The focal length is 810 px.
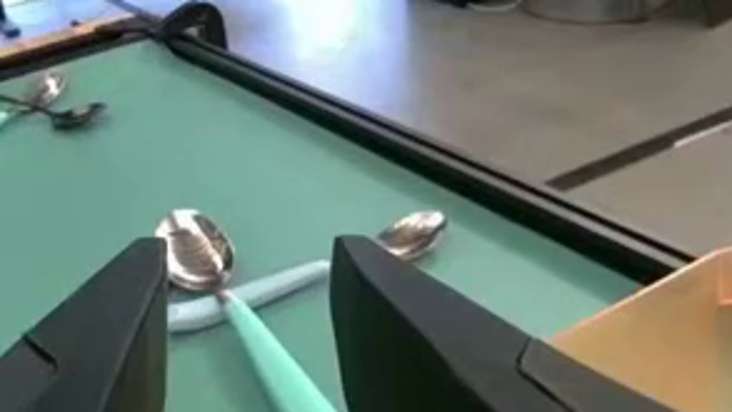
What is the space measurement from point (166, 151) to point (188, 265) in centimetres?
16.2

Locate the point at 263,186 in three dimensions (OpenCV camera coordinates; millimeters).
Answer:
(-61, -12, 477)

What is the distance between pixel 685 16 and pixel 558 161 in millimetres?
1136

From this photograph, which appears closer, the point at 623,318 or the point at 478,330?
the point at 478,330

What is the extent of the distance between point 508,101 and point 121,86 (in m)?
1.963

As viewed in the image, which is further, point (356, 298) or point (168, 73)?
point (168, 73)

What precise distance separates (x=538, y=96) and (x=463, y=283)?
2.216 metres

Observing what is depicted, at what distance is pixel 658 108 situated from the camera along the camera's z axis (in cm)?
238.6

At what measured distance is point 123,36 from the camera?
0.764 m

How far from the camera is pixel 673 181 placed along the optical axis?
206.3 cm

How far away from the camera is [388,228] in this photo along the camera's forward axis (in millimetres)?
412

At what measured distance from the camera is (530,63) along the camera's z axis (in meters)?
2.731

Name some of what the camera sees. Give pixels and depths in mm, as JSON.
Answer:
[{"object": "teal-handled spoon", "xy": [233, 310], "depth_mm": 350}]

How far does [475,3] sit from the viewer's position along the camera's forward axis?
3325mm

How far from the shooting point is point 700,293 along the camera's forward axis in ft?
1.006

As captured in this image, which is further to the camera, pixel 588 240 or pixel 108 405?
pixel 588 240

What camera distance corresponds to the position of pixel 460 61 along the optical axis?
9.233 ft

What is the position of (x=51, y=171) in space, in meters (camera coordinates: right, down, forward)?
(-0.207, -0.022, 0.511)
